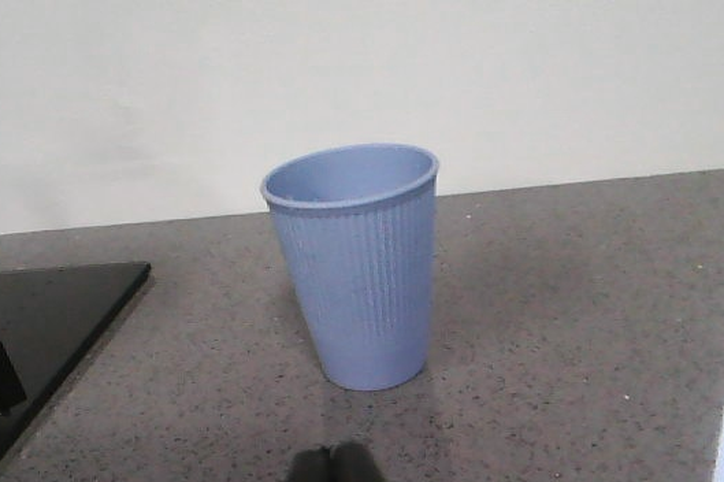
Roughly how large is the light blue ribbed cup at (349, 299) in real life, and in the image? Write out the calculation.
Real span ≈ 12.1 cm
Edge pixels: (349, 147), (349, 388)
Span in the image = 388 - 147 = 241 px
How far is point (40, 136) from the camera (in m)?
0.575
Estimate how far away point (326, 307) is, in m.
0.306
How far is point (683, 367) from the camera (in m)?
0.318
